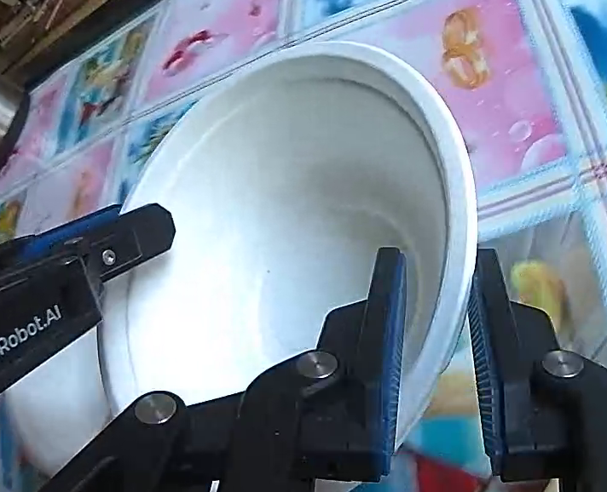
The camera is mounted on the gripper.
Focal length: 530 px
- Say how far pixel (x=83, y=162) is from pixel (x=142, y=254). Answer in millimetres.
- Around 271 mm.
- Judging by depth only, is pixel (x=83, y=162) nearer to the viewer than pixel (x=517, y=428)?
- Nope.
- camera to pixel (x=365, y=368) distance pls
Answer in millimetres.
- Around 86 mm.
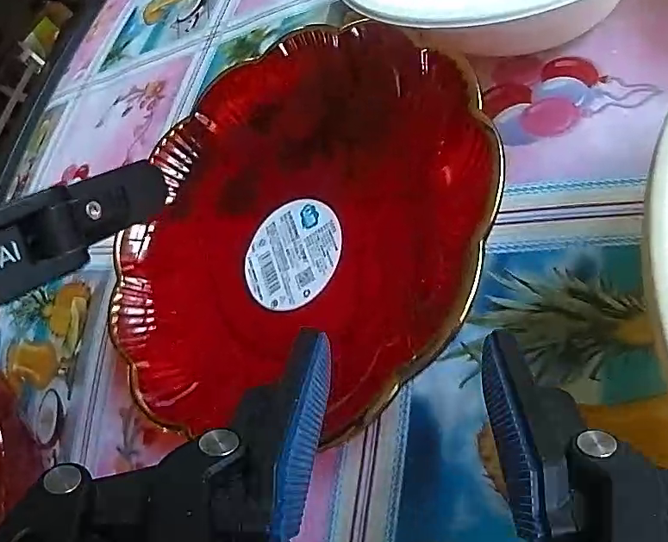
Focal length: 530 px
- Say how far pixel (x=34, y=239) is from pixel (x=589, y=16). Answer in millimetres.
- Around 176 mm.
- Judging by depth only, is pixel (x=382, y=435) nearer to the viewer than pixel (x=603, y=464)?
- Nope.
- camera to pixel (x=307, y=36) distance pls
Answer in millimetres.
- Around 196 mm.
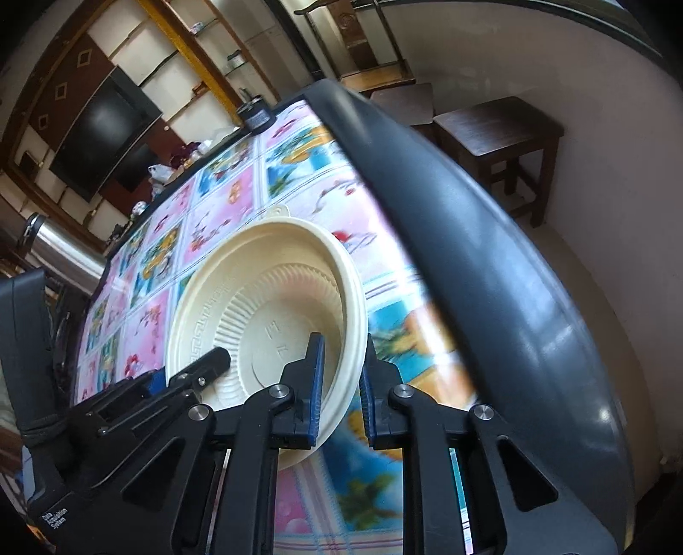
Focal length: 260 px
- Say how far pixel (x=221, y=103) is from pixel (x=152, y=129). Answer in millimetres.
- Around 664 mm.
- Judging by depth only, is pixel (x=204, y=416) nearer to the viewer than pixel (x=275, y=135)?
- Yep.
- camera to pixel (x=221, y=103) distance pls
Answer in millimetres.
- Around 1664 mm.
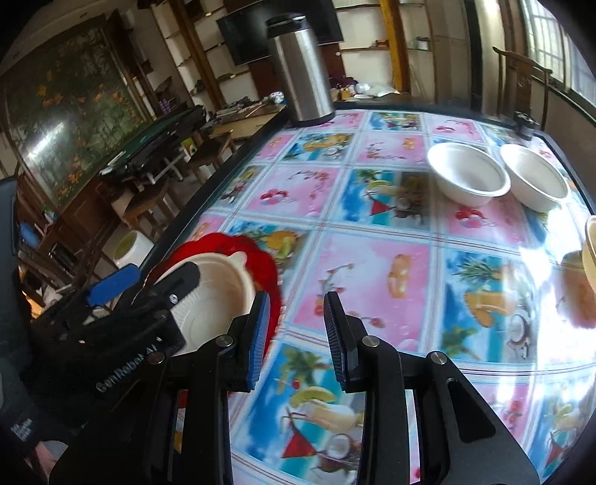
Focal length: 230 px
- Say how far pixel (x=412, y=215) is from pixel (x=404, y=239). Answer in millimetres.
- Around 42 mm.
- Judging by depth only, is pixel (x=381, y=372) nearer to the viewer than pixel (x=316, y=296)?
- Yep.
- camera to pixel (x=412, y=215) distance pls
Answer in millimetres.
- Around 269 mm.
